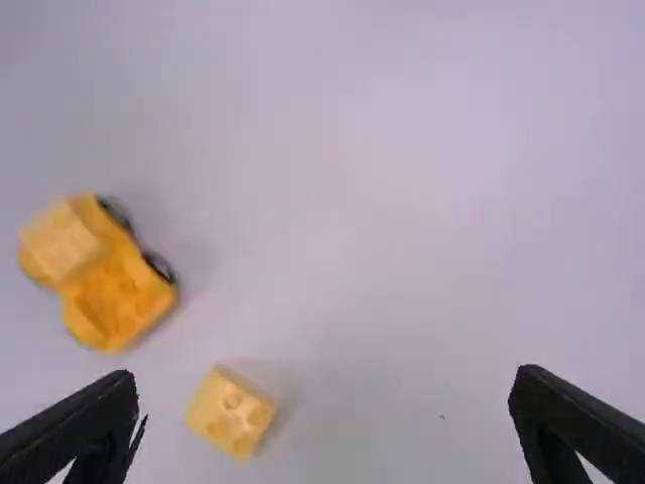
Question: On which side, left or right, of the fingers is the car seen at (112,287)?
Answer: Left, no doubt.

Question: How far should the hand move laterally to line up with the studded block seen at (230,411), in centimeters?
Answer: About 5.3 cm left, I think.

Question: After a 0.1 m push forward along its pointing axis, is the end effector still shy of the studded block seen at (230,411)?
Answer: no

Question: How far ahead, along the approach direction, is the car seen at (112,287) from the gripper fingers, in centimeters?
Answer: I'd say 12.6 cm.

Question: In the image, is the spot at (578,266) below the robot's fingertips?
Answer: No.

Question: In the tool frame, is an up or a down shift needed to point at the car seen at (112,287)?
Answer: It's down.

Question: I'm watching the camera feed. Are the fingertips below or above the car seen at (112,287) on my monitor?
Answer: In the picture, the fingertips are below the car seen at (112,287).

